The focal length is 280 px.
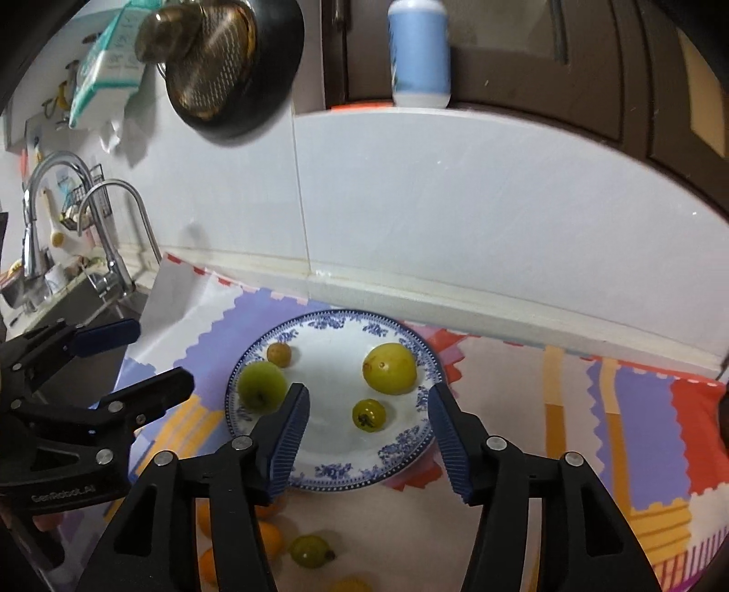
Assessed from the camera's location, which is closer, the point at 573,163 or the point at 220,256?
the point at 573,163

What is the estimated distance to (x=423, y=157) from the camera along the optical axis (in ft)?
0.759

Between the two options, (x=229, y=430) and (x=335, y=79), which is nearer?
(x=229, y=430)

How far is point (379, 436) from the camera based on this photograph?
22.6 cm

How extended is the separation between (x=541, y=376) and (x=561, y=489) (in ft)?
0.819

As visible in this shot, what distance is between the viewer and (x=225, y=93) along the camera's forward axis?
19.9 cm

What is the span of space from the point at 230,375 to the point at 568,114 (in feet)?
1.580

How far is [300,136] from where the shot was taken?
0.834 ft

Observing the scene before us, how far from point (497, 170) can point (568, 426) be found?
0.260 m

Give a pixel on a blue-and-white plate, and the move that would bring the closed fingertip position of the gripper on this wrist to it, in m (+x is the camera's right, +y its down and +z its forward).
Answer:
(410, 446), offset (0.033, 0.072, 0.079)

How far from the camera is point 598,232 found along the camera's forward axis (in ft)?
0.659

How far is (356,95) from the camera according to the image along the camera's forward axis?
26.3 centimetres

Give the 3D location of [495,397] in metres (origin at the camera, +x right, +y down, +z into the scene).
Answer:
(0.127, 0.084, 0.253)

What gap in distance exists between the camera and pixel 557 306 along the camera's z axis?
0.266m

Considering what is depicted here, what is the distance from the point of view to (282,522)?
166 mm

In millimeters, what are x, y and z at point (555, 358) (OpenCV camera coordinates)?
(217, 53, 272)

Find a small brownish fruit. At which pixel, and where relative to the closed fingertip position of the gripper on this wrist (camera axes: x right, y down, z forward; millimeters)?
[279, 354], offset (-95, 7, 154)

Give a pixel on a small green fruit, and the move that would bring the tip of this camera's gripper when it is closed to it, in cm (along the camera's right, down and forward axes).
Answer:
[310, 550], offset (-4.0, 12.1, 0.4)

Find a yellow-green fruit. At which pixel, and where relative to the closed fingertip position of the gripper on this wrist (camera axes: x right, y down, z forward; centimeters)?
[390, 368], offset (1.7, 1.1, 10.8)

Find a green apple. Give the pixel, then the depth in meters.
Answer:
(262, 385), 0.224 meters

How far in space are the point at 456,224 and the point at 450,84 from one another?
0.150m

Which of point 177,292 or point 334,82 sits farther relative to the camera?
point 177,292
